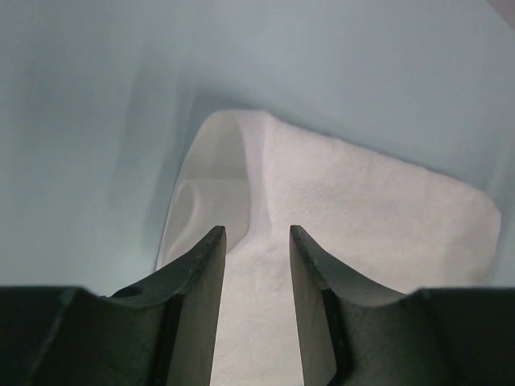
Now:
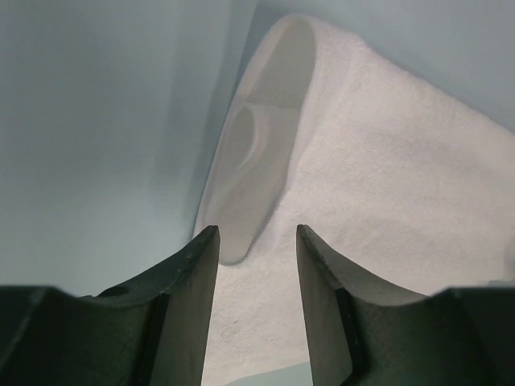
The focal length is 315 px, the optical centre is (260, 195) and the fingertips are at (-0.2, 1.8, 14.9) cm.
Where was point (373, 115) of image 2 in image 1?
[296, 168]
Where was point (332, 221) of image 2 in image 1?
[274, 256]
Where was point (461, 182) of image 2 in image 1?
[388, 214]
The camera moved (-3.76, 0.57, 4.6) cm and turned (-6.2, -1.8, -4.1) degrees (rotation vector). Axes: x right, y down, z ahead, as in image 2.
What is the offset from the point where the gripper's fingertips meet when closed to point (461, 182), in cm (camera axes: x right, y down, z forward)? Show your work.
Same point in image 1: (388, 214)
Lens distortion: small
Without the rotation = (388, 214) rotated by (6.2, 1.8, 4.1) degrees = (399, 189)
Disparity in x = 399 - 461 = -62 px
Pixels from centre = 399 - 260 = 139 px
Depth = (focal length · move right - pixels from centre · move ahead) / disparity = (315 · (-3.76) - 139 · 4.6) / (-62) = (-1184.4 - 639.4) / (-62) = -1823.8 / (-62) = 29.4 cm
Right of the camera ≈ 19.0 cm
Down from the camera ≈ -1.2 cm
Offset = (right, down, depth) - fingertips = (19.0, -1.2, 29.4) - (-0.2, 1.8, 14.9) = (19.2, -3.0, 14.5) cm
Between the fingers? no
